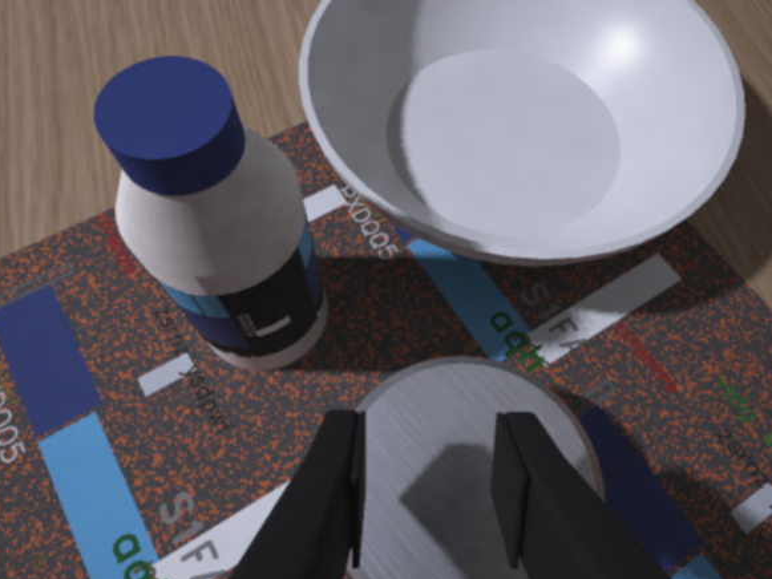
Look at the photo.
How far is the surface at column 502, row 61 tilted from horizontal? 0 deg.
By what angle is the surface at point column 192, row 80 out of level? 0 deg.
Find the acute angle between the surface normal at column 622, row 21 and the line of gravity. 51 deg.
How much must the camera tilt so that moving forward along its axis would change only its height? 26 deg.
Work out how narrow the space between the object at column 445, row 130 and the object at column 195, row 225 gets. 21 mm.
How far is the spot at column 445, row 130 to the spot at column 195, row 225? 152 mm.
